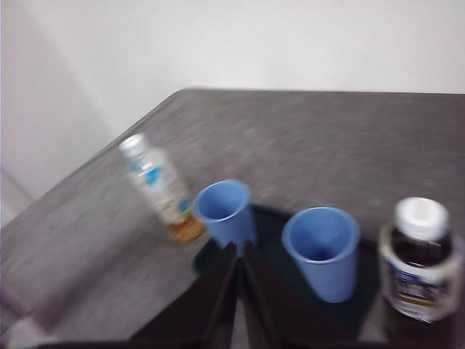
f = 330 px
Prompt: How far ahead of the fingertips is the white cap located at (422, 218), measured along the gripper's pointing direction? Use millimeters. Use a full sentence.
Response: In the pointing direction, the distance still to close between the jaws and the white cap located at (422, 218) is 121 millimeters.

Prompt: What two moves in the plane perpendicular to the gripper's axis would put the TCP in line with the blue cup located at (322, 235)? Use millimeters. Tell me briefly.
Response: It's 110 millimeters right and 160 millimeters down.

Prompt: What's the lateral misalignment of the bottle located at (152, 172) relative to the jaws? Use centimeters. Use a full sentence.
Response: To line the gripper up with the bottle located at (152, 172), it needs to move 12.3 centimeters left.

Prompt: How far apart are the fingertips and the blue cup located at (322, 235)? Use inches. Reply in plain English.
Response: Straight-line range from the fingertips to the blue cup located at (322, 235): 13.0 inches.

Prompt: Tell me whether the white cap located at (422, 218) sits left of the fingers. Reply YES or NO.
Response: NO

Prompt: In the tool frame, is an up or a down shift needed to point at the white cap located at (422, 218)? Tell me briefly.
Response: It's down.

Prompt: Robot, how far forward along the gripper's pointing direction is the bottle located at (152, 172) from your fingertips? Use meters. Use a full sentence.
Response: Only counting the approach direction, the bottle located at (152, 172) is forward of the fingertip plane by 0.338 meters.

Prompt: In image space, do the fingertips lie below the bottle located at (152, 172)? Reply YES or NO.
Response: YES.

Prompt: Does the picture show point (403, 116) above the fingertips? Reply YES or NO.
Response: YES.

